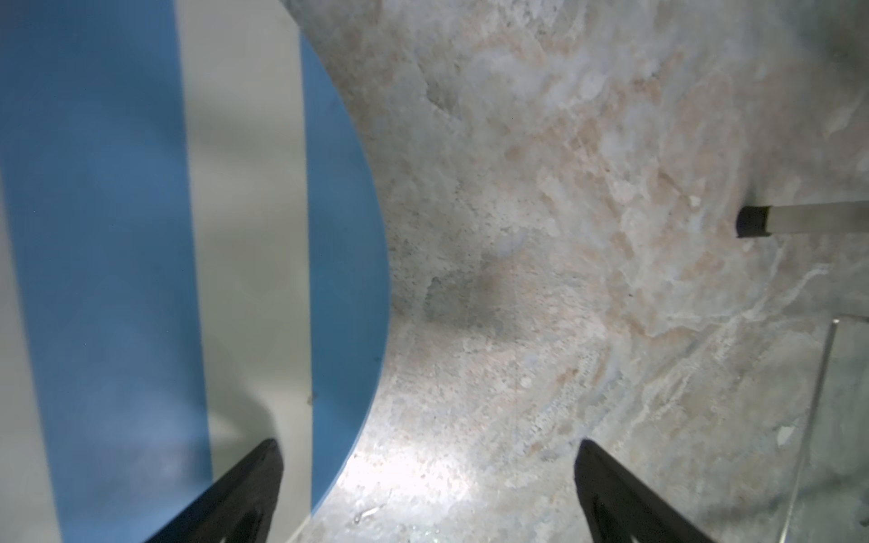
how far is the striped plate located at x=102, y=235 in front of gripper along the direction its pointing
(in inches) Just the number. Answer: 0.5
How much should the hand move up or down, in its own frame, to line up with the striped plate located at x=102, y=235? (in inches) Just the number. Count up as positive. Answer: 2.5
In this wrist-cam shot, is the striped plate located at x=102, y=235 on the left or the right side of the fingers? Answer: left
